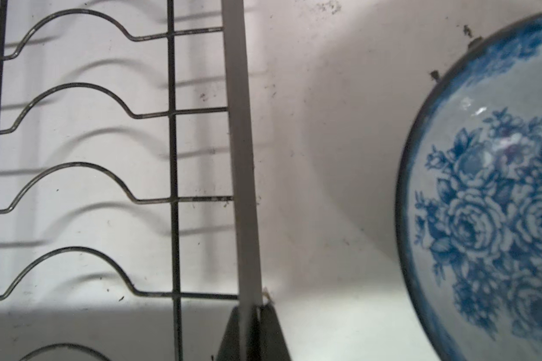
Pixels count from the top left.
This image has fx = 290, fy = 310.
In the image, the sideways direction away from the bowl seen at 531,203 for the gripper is left.
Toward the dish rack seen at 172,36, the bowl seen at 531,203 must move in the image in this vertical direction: up.
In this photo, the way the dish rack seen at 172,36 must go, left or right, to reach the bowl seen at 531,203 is right.
